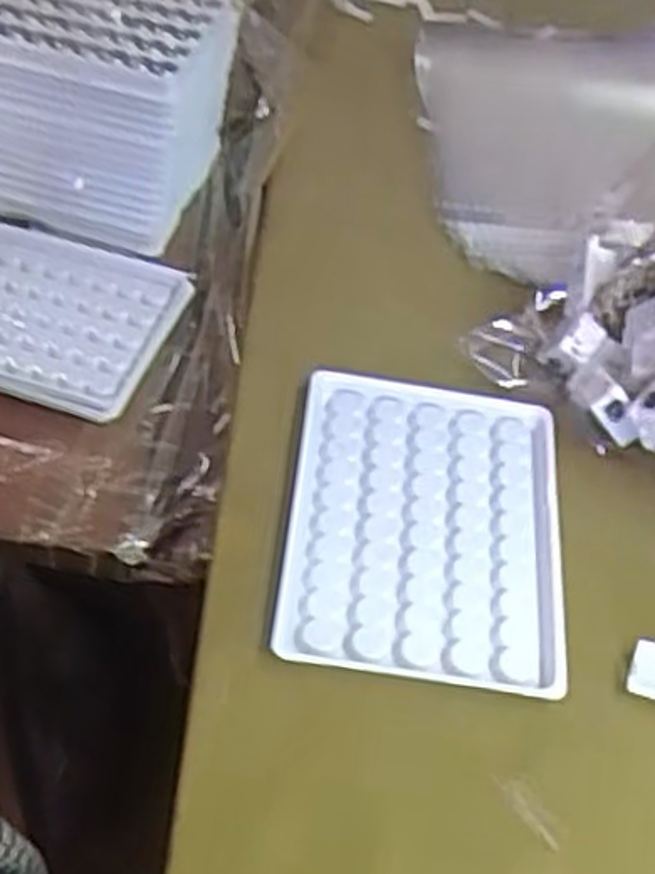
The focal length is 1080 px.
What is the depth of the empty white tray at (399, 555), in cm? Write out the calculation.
Edges: (417, 383), (417, 680)
Physical size ≈ 10.4 cm
Size in the image = 680 - 383 = 297 px
Distance from the camera = focal length × physical size / size in the image = 1080 × 10.4 / 297 = 37.8 cm
